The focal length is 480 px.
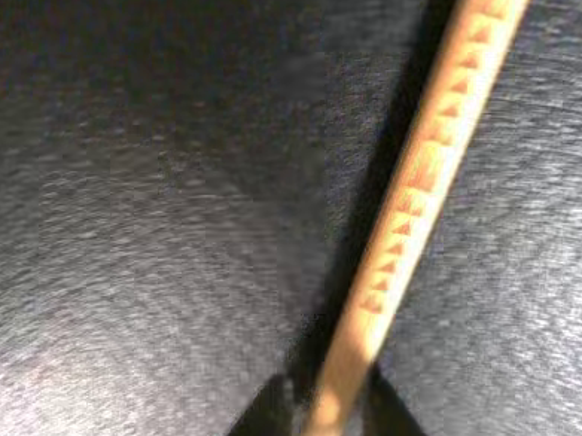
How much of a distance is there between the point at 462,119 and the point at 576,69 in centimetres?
2.1

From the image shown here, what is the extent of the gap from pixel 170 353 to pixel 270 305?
2.3 centimetres

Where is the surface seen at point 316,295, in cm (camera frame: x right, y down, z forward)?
(0.5, 1.4, 8.9)

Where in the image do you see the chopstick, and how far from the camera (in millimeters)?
(421,194), 75 millimeters

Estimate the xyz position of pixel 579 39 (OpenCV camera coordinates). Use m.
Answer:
(0.044, -0.027, 0.071)

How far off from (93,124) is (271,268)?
0.04 metres

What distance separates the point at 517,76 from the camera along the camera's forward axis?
7.4 centimetres

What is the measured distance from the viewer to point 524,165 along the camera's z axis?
7.8cm

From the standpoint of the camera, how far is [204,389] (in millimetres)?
99

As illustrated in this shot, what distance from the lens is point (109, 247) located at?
0.09 m

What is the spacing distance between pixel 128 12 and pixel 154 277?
0.149 ft

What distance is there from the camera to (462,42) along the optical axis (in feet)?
0.22

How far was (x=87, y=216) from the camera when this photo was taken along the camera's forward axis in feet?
0.29

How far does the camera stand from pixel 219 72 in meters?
0.08

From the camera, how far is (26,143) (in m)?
0.09
